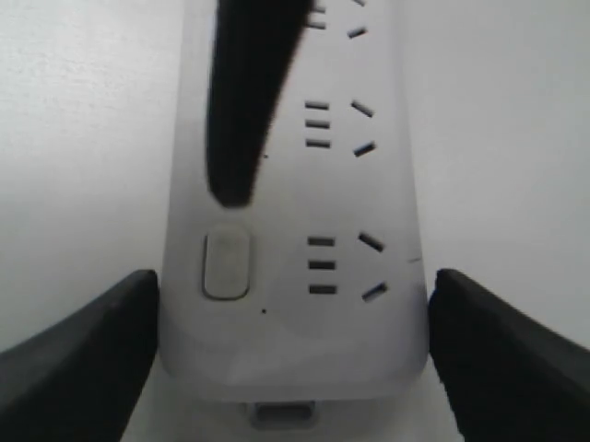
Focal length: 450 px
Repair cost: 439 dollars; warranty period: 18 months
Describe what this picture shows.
A white power strip with slotted sockets and a button near one end is seen up close, with dark, blurry shapes at the left and right edges and another reaching in from the top.
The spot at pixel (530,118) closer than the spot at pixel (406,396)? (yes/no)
No.
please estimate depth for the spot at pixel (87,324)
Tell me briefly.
Depth: 0.086 m.
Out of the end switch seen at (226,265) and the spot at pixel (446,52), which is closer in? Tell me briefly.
The end switch seen at (226,265) is closer to the camera.
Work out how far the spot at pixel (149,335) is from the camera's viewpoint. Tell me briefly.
It's 0.113 m away.
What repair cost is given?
The repair cost given is 439 dollars.
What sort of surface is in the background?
It is a plain, pale surface.
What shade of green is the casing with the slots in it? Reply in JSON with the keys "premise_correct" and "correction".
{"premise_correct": false, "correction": "The casing is white, not green."}
